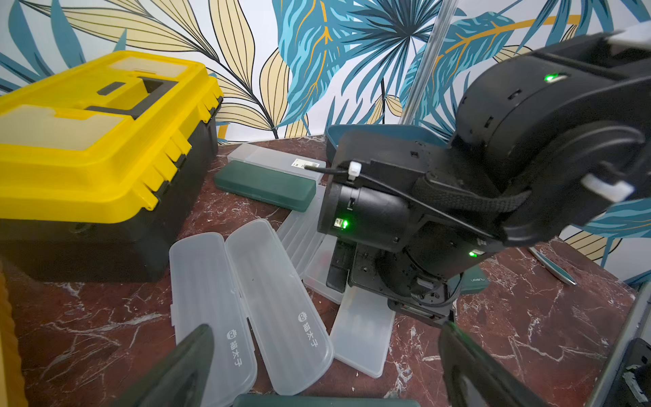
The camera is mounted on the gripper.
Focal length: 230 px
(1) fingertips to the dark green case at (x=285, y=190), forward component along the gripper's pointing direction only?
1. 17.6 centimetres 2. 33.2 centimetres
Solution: 2.
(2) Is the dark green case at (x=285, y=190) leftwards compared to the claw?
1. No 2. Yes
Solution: 2.
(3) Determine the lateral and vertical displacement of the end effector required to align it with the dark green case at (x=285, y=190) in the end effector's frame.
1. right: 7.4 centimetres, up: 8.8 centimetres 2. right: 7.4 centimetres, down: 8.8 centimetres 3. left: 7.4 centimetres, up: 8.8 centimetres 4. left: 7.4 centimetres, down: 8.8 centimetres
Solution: 4.
